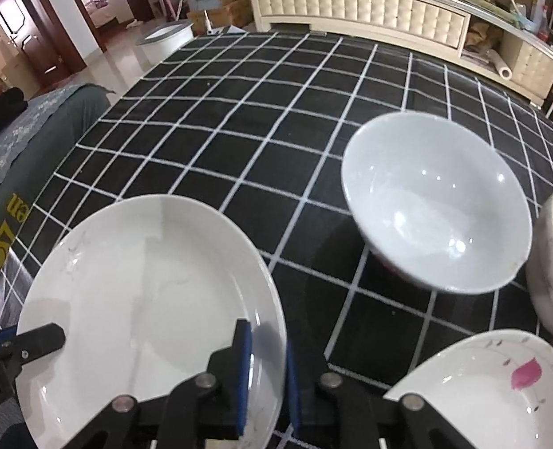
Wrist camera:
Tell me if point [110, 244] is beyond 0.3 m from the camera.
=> No
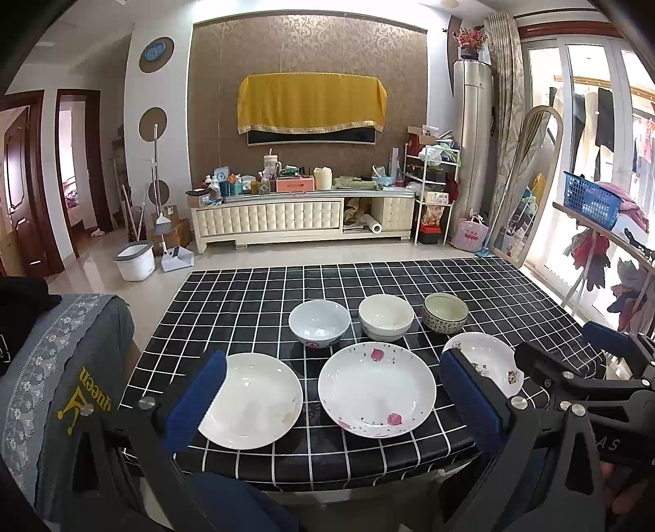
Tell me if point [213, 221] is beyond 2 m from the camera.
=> No
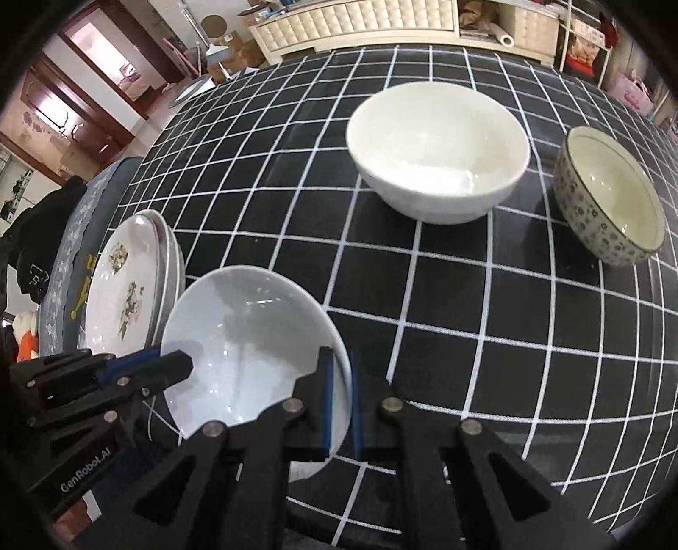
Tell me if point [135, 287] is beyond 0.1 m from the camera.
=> Yes
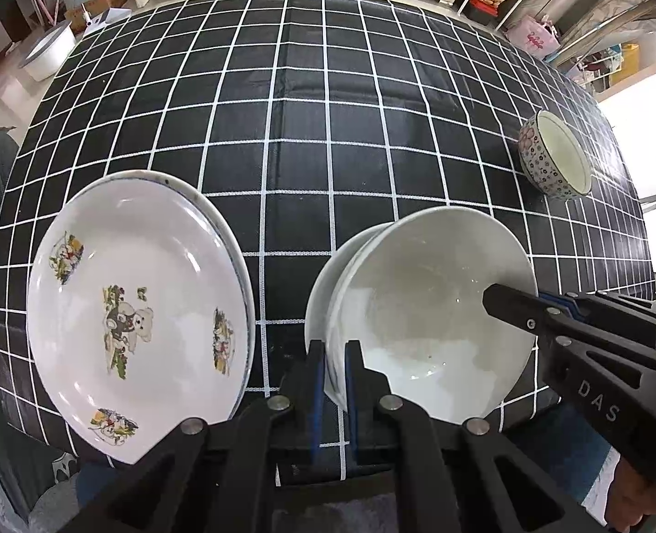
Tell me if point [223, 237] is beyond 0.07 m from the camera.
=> Yes
